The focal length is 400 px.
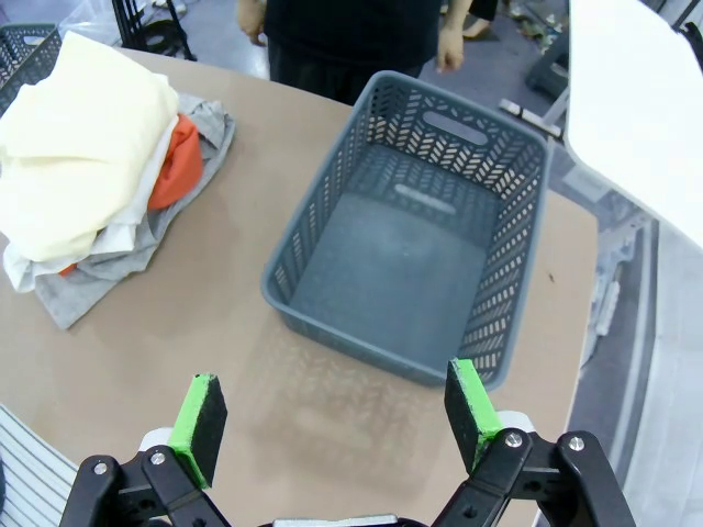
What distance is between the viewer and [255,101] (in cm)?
53.9

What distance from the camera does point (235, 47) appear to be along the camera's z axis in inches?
68.64

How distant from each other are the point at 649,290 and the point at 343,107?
1752 millimetres

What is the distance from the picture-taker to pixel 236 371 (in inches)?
16.22

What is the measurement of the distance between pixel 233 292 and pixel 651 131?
2.944ft

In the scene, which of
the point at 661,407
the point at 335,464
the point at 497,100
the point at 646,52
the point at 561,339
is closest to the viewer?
the point at 335,464

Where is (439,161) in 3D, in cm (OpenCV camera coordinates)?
(11.9, -15.0, 51.7)

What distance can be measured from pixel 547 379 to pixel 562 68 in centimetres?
201.0

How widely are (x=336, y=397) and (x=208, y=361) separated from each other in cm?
14.6

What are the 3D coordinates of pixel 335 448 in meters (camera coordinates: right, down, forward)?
(-0.017, 0.187, 0.396)

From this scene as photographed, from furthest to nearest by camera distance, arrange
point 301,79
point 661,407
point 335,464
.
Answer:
point 661,407 > point 301,79 > point 335,464

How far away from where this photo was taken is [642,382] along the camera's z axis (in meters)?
1.349

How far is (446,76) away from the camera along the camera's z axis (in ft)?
5.973

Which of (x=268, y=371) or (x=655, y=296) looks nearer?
(x=268, y=371)

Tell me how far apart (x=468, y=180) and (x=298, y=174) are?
230 mm

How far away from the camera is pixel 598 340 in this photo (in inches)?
56.86

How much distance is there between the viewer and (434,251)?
481 millimetres

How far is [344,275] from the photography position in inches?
18.03

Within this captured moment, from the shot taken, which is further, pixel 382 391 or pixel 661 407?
pixel 661 407

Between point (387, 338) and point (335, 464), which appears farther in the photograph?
point (387, 338)

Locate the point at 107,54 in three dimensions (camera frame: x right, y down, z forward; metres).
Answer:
(-0.273, -0.244, 0.338)

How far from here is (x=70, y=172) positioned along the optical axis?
0.314 metres

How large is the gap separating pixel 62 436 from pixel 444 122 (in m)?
0.601
